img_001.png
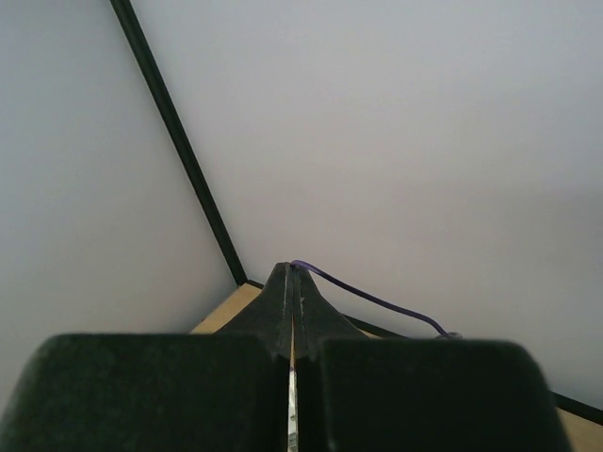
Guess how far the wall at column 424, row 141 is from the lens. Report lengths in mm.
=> 537 millimetres
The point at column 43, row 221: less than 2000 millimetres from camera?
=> yes
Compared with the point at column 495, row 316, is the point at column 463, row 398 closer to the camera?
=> yes
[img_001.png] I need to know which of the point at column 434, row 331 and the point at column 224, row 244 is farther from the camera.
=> the point at column 224, row 244
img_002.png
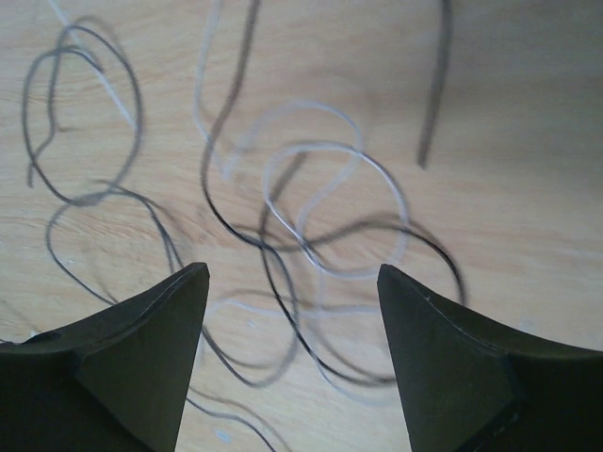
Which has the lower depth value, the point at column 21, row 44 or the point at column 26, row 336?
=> the point at column 21, row 44
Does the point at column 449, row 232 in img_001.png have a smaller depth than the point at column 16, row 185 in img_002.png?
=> no
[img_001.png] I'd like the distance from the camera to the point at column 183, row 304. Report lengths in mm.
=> 1038 millimetres
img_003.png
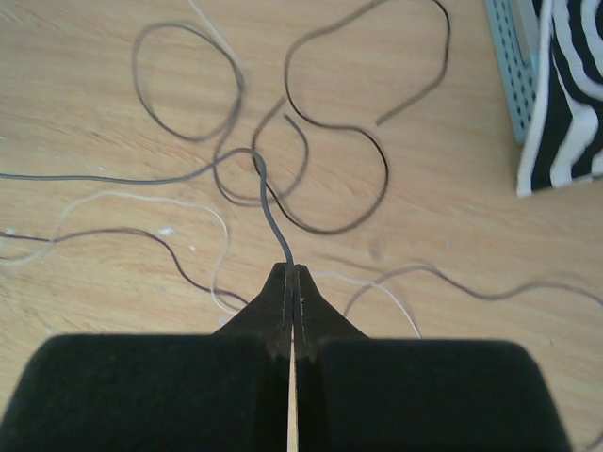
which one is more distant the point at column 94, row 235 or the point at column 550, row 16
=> the point at column 94, row 235
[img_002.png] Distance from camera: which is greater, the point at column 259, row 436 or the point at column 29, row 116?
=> the point at column 29, row 116
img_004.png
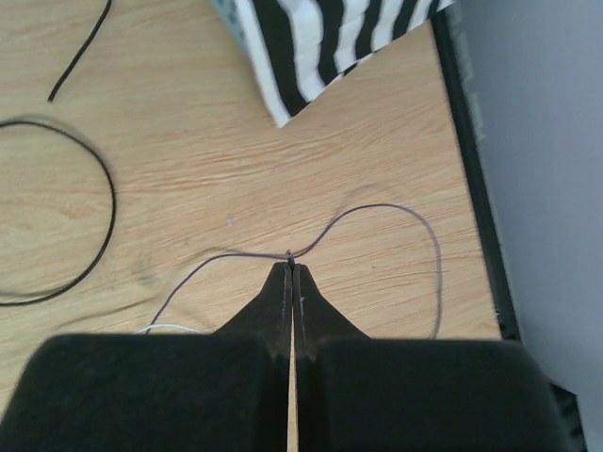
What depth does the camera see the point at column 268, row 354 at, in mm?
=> 39 millimetres
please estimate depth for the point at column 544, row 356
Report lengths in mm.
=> 434 millimetres
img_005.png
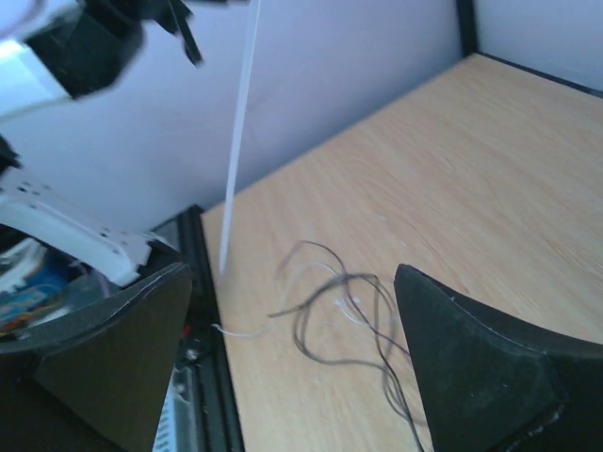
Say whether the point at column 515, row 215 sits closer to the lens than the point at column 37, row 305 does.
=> yes
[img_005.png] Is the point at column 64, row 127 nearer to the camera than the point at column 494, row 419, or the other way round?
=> the point at column 494, row 419
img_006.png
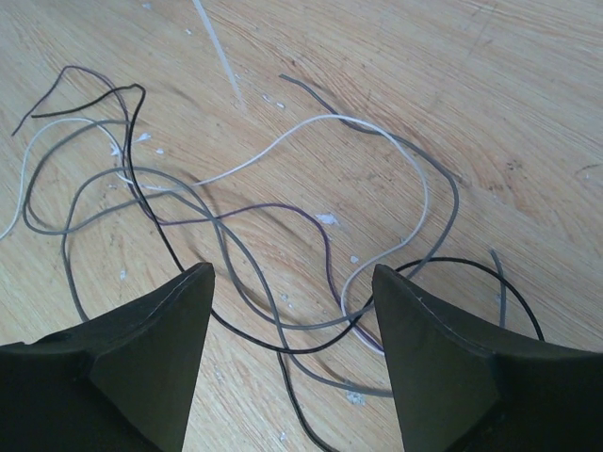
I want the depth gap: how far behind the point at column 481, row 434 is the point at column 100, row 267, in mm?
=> 227 millimetres
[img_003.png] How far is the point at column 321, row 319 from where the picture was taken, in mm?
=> 88 millimetres
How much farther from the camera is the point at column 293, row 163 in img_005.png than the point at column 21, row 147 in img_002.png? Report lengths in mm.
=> 465 millimetres
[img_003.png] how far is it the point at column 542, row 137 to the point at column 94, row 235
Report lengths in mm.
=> 449 millimetres
